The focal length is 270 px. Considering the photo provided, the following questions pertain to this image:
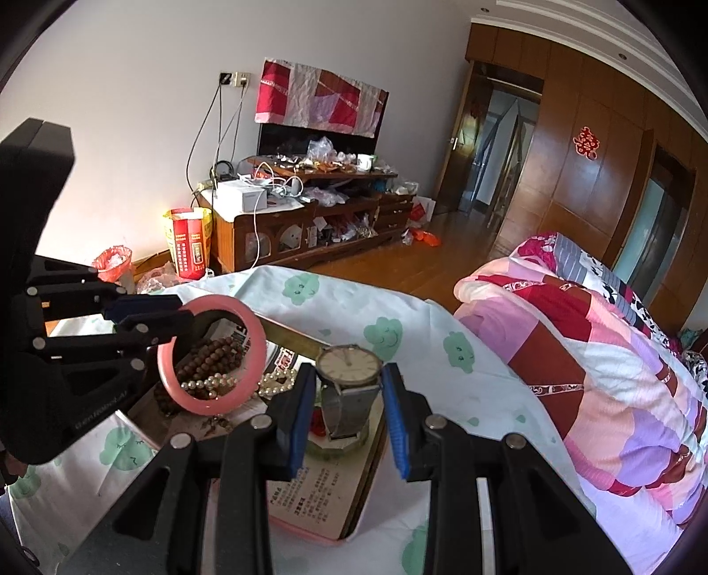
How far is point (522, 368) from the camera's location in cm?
40.5

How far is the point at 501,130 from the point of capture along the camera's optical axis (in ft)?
10.175

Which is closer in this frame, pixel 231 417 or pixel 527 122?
pixel 231 417

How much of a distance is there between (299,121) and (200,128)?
52.6 cm

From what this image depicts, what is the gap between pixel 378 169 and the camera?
158.7 centimetres

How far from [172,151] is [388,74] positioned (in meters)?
1.603

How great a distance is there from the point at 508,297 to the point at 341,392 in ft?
1.792

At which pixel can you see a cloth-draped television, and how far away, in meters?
(319,132), 1.350 meters

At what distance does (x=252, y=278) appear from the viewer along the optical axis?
333mm

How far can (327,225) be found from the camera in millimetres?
1533

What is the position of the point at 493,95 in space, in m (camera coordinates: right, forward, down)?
(2.048, 2.519, -2.854)

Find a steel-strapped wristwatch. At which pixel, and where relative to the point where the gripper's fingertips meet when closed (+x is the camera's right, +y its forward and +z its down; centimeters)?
[349, 367], offset (0.1, -0.6, -0.6)

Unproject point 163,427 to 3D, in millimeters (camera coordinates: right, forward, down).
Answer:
(-148, 167, 102)

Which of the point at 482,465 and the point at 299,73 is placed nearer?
the point at 482,465

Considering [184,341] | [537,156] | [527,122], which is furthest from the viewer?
[527,122]

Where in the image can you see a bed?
(597,354)

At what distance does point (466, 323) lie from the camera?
21.01 inches

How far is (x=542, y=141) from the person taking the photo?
1.831m

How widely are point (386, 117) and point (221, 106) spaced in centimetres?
130.2

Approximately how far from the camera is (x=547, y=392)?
1.186ft

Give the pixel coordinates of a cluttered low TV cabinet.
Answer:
(309, 212)
